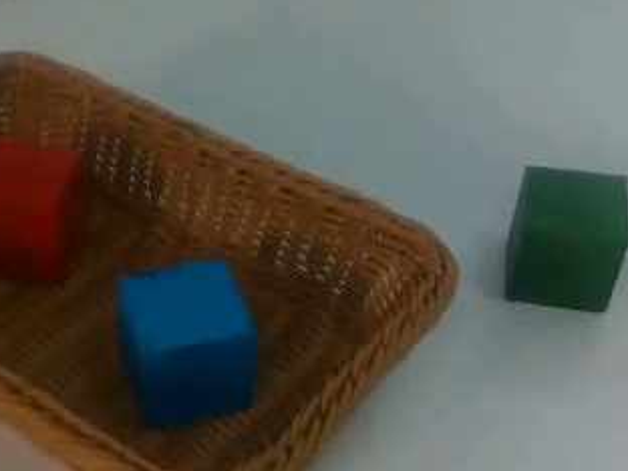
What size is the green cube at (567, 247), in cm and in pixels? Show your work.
True span ~ 6.7 cm
Endpoints: (561, 306), (576, 172)
Span in the image = sqrt((576 - 561)**2 + (306 - 172)**2) = 135 px
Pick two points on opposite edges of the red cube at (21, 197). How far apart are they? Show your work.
True span ~ 6.6 cm
Endpoints: (12, 278), (27, 146)
Span in the image = sqrt((27 - 12)**2 + (278 - 146)**2) = 133 px
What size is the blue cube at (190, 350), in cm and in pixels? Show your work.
True span ~ 6.9 cm
Endpoints: (173, 268), (206, 420)
Span in the image = sqrt((206 - 173)**2 + (420 - 268)**2) = 156 px
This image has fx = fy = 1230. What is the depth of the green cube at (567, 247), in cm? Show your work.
Distance from the camera = focal length * true span / span in the image = 1230 * 6.7 / 135 = 61.0 cm
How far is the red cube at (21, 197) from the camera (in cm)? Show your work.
Distance from the camera = focal length * true span / span in the image = 1230 * 6.6 / 133 = 61.0 cm
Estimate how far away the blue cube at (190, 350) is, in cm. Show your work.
Distance from the camera = focal length * true span / span in the image = 1230 * 6.9 / 156 = 54.4 cm
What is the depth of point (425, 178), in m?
0.696
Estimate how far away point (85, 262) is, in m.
0.629
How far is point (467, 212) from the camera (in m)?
0.673
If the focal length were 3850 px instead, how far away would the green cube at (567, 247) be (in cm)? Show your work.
Distance from the camera = focal length * true span / span in the image = 3850 * 6.7 / 135 = 191.1 cm
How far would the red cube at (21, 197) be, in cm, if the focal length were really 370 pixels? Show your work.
Distance from the camera = focal length * true span / span in the image = 370 * 6.6 / 133 = 18.4 cm
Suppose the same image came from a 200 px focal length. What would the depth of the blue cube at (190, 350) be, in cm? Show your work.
Distance from the camera = focal length * true span / span in the image = 200 * 6.9 / 156 = 8.8 cm
